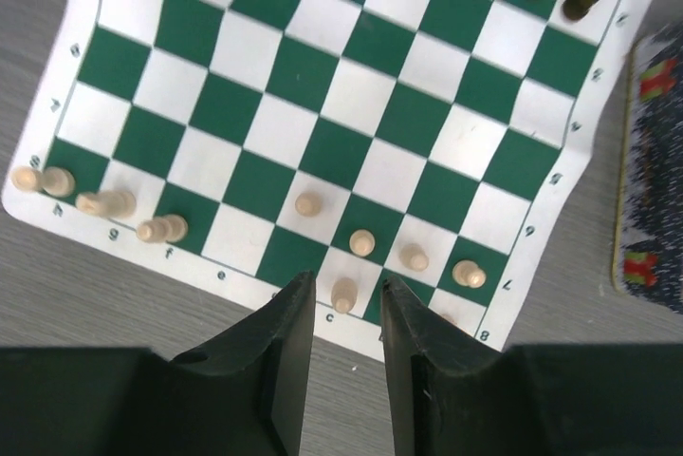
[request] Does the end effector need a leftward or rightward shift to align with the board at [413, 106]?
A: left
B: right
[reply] B
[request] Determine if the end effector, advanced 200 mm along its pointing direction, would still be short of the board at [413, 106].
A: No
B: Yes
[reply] A
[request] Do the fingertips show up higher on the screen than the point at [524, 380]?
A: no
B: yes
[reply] B
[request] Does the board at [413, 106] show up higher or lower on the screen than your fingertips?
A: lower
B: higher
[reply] B
